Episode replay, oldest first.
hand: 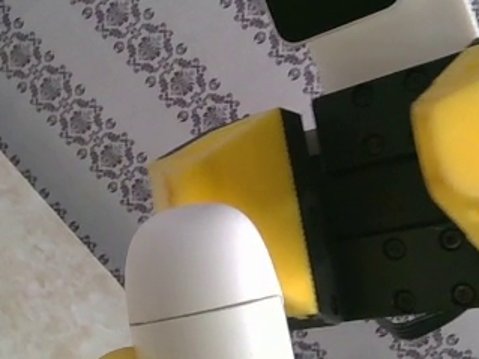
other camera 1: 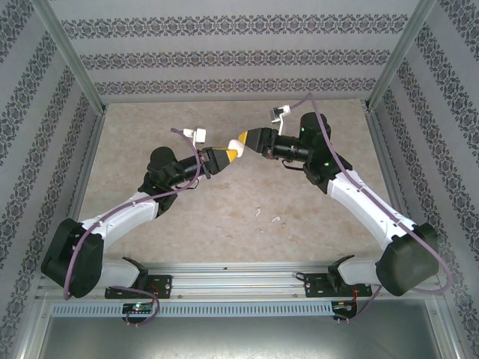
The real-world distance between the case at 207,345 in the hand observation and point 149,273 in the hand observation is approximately 1.2 cm.
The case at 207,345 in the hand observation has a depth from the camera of 7.2 cm.
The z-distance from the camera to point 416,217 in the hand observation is 17.0 cm.
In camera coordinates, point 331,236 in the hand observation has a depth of 17.9 cm.
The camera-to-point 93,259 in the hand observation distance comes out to 68.9 cm.
